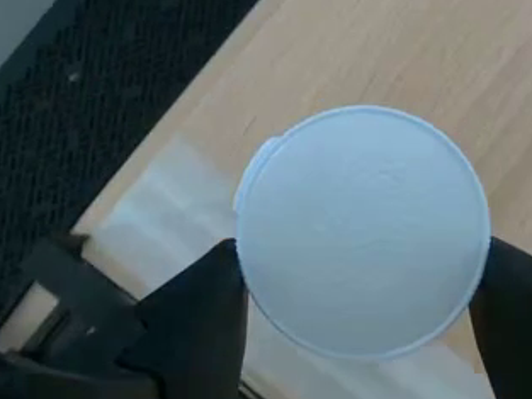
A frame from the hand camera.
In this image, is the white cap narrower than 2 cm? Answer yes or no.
no
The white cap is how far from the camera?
9.6 cm
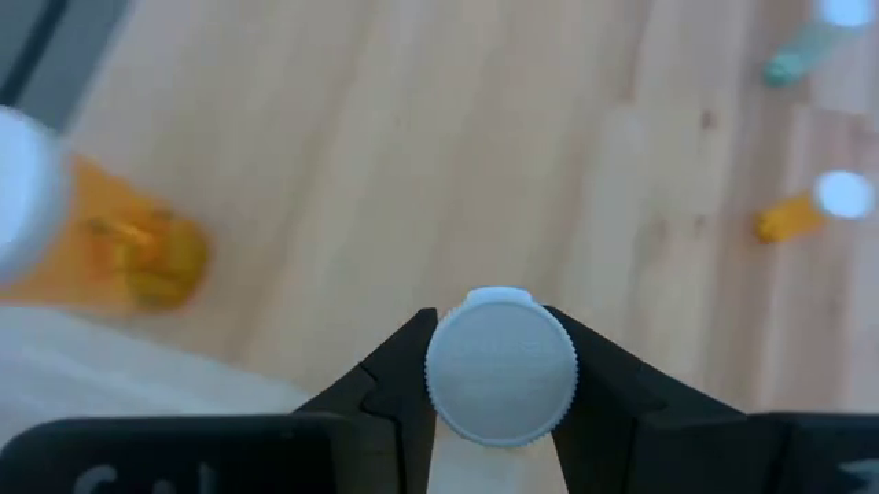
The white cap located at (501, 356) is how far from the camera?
7.6 cm
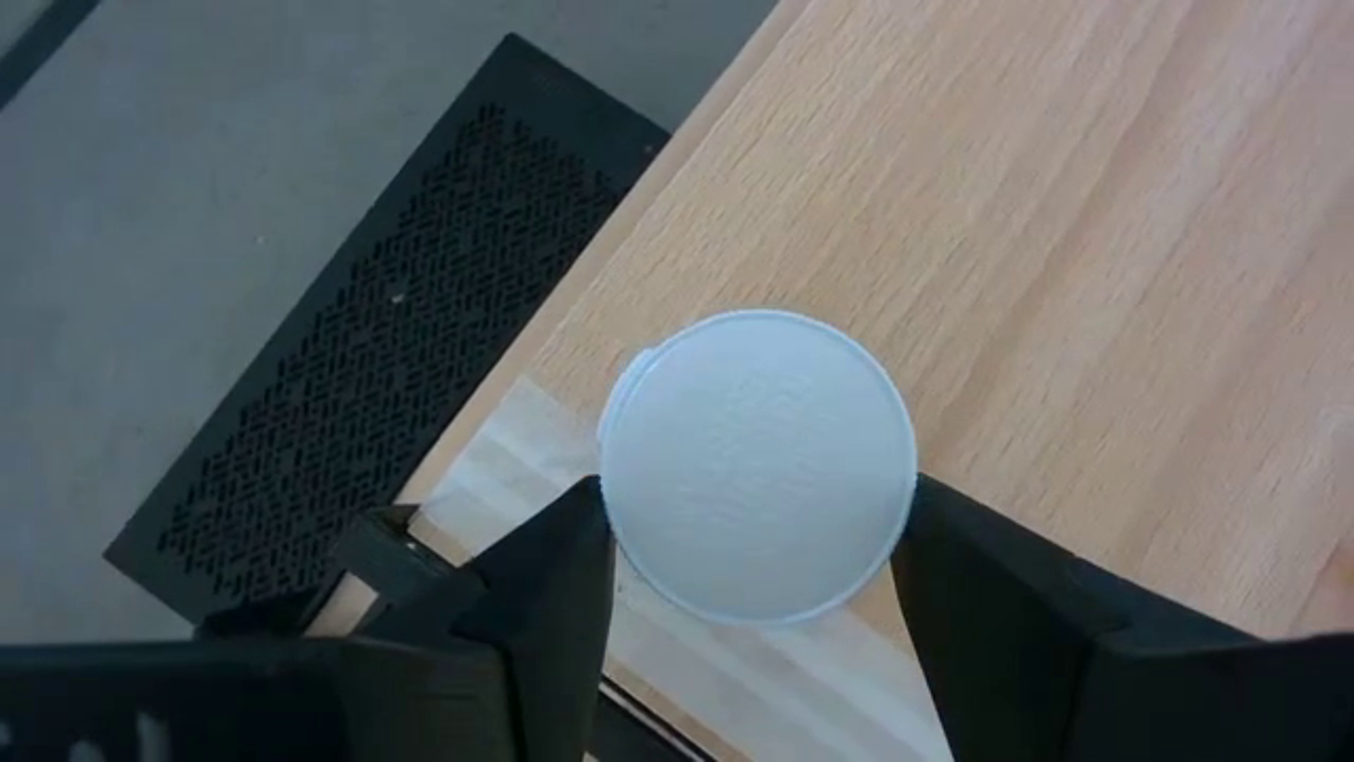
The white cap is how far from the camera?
9.3 cm
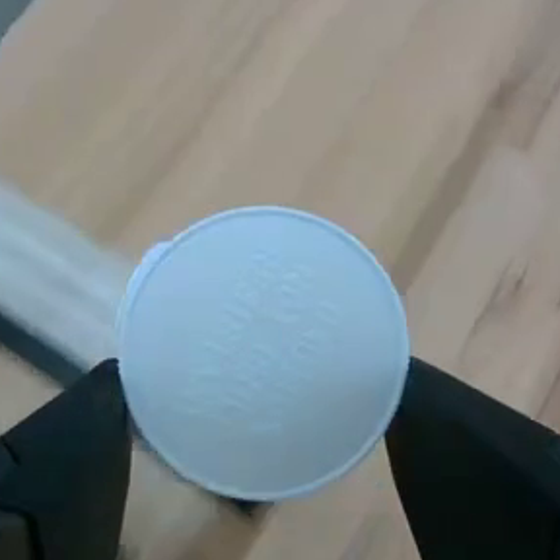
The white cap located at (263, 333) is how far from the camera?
9.5 cm
